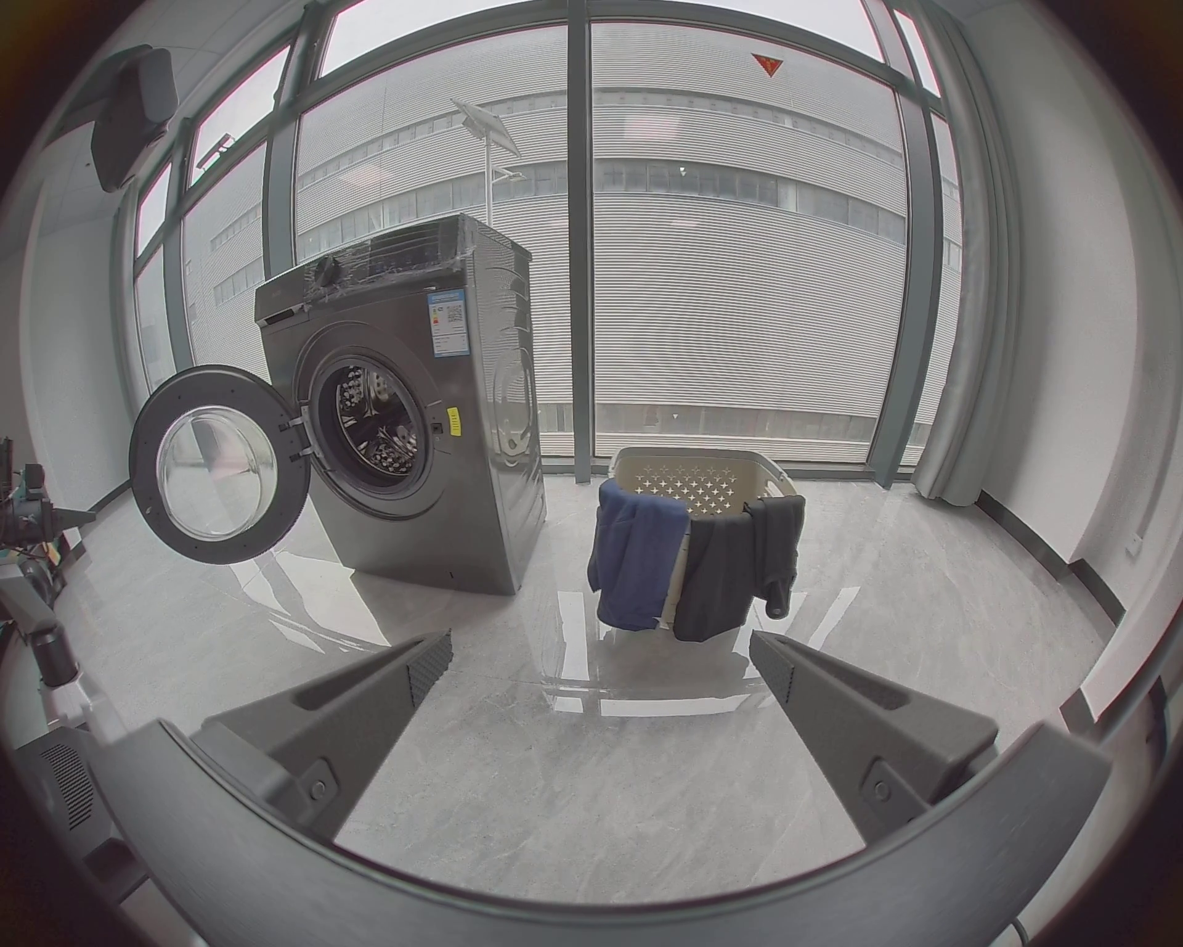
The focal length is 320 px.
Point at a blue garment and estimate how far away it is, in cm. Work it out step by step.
Position in the image: (638, 528)
Edges: (593, 546), (672, 570)
Apparent size = √((672 − 593)² + (570 − 546)²) = 83 px
Physical size ≈ 15.1 cm
Depth = focal length × physical size ÷ apparent size = 320 × 15.1 ÷ 83 = 58.2 cm
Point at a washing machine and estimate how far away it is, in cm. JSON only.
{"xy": [396, 412], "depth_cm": 67.8}
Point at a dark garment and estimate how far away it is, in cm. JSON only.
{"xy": [778, 518], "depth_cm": 51.7}
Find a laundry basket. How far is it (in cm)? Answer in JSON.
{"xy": [712, 481], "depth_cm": 78.3}
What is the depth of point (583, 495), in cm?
125.0
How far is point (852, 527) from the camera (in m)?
0.99
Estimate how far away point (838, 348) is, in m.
1.13
